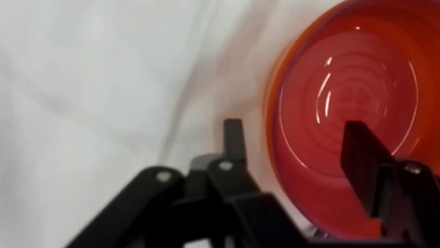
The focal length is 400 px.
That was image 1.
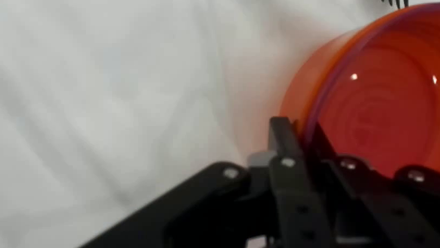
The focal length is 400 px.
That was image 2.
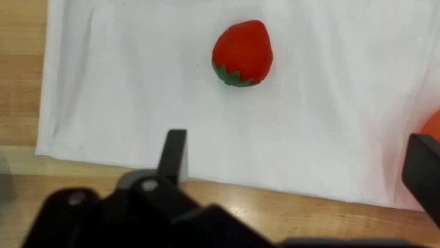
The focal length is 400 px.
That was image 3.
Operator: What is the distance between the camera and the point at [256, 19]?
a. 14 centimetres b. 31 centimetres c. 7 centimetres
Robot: b
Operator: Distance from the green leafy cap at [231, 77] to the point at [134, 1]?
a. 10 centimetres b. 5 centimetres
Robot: a
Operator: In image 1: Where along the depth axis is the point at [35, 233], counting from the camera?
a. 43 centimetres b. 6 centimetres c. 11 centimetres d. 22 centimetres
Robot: d
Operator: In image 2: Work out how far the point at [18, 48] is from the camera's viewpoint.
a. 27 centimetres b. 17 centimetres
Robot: b
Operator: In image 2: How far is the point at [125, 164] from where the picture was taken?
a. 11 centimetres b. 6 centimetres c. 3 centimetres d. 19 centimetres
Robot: d
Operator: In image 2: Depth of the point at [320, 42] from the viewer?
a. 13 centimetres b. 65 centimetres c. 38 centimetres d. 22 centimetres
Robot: d
